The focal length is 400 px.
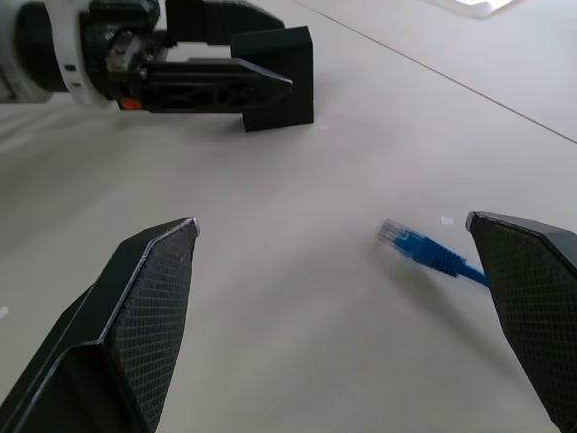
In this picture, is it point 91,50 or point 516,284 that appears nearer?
point 516,284

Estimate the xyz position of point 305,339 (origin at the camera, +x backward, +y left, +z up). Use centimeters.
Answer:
(-14.8, -0.6, -4.6)

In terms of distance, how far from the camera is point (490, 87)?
249 millimetres

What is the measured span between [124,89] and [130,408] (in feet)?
0.58

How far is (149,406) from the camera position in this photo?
0.07 metres

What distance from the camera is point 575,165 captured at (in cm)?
20.1

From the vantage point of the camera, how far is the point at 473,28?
300mm

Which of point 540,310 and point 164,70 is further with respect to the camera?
point 164,70

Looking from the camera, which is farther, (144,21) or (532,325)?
(144,21)

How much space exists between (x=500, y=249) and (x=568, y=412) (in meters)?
0.03

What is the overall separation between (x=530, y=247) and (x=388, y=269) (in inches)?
3.59

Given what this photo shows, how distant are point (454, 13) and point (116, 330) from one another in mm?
352

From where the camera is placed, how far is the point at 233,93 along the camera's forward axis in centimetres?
20.2

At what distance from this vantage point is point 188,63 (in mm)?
197

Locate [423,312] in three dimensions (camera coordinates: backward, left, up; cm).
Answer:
(-15.3, -5.2, -3.7)

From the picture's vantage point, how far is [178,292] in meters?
0.09

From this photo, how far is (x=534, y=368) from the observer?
0.07 m
